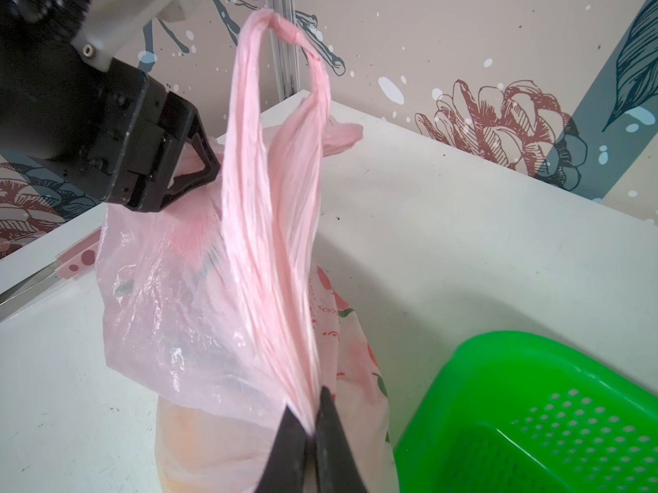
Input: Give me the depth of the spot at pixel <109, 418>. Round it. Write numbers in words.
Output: Twenty-six centimetres
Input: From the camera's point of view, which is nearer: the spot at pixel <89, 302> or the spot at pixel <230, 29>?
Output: The spot at pixel <89, 302>
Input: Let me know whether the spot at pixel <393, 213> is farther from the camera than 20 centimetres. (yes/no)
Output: Yes
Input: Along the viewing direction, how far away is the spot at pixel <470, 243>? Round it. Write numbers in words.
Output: Thirty-eight centimetres
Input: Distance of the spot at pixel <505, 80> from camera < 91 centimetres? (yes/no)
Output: Yes
